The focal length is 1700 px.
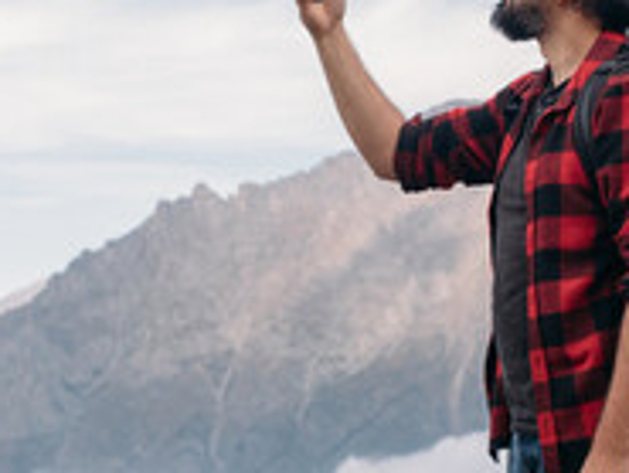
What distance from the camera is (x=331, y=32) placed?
762 centimetres

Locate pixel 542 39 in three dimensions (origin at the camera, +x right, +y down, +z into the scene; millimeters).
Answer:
(884, -776, 6815)

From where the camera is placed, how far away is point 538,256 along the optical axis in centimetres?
617

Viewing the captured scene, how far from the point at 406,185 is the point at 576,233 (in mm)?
1750

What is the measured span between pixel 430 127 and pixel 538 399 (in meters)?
1.63

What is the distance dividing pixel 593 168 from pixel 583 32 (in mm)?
778

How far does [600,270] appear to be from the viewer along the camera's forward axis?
20.0 feet

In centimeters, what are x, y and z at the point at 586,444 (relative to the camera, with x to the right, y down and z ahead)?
(94, 72, 608)

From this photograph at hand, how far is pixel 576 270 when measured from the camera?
612 cm

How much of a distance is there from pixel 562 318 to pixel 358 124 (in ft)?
6.33

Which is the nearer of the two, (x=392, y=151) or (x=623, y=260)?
(x=623, y=260)

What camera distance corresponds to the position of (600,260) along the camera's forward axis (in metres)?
6.12

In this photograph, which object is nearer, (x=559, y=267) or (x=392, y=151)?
(x=559, y=267)

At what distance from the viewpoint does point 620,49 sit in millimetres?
6577

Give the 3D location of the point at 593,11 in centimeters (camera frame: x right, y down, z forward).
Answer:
(106, -86, 667)

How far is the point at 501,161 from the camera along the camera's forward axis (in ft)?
22.0

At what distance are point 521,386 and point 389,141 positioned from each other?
1.64 metres

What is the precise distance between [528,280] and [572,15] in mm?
1133

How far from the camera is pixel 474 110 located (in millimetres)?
7423

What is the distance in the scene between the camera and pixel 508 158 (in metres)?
6.59
